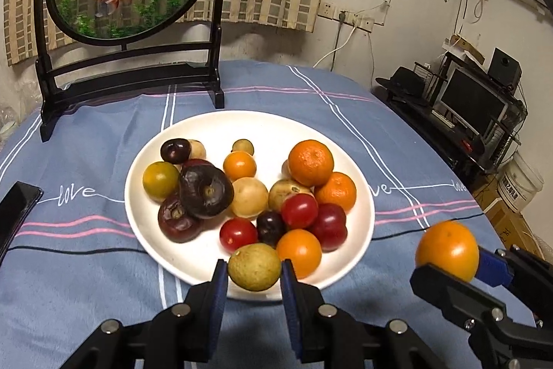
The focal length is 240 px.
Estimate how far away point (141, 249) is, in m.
0.187
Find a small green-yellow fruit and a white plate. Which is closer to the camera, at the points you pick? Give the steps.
Small green-yellow fruit: pixel (253, 267), depth ≈ 11.0 cm
White plate: pixel (363, 225), depth ≈ 21.3 cm
Depths: 11.0 < 21.3
Closer to the camera: small green-yellow fruit
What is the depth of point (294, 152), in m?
0.214
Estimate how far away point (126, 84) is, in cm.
35.9
